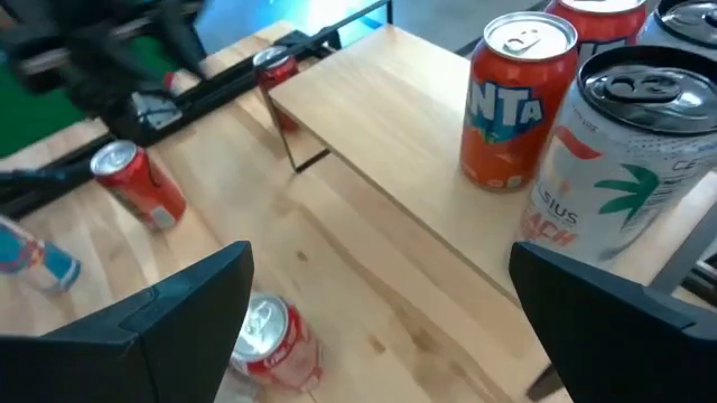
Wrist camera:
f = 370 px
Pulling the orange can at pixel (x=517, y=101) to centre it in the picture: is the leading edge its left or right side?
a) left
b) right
a
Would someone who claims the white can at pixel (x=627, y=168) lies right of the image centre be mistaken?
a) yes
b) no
b
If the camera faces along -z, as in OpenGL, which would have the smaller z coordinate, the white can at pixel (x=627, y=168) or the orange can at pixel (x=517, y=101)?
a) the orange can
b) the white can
a
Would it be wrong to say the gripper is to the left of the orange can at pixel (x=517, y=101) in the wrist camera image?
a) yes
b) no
b
